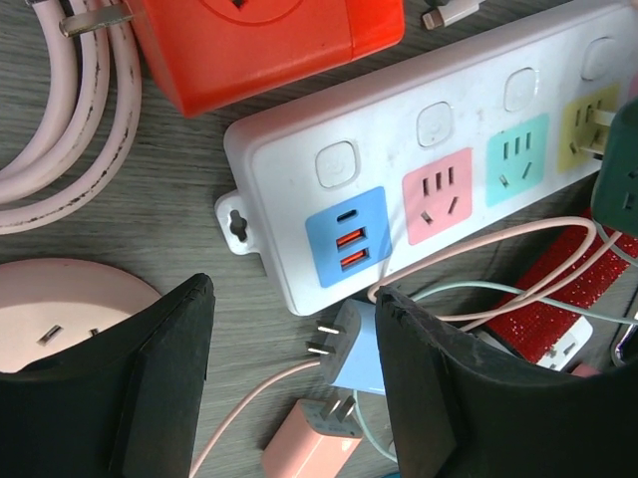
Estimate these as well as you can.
Question: Looking at this photo, what's the depth of the surface at (x=366, y=186)? Use a full sentence.
Answer: The camera depth at the surface at (x=366, y=186) is 15.9 cm.

Question: what is distance of the surface at (x=203, y=93) to the camera
Use a full sentence.
Answer: The camera sees the surface at (x=203, y=93) at a depth of 9.3 cm.

Question: Between the surface at (x=366, y=186) and the surface at (x=203, y=93), how far is it? Use a full sentence.
Answer: The estimated distance from the surface at (x=366, y=186) to the surface at (x=203, y=93) is 7.9 cm.

Question: I want to know how far the surface at (x=52, y=208) is from the camera. Use a full sentence.
Answer: In camera coordinates, the surface at (x=52, y=208) has a depth of 12.7 cm.

Question: I want to know how far the surface at (x=525, y=356) is from the camera. Use a full sentence.
Answer: The distance from the camera to the surface at (x=525, y=356) is 25.1 cm.

Question: Guess how far the surface at (x=196, y=343) is from the lens. Use a full sentence.
Answer: The distance from the camera to the surface at (x=196, y=343) is 11.9 cm.

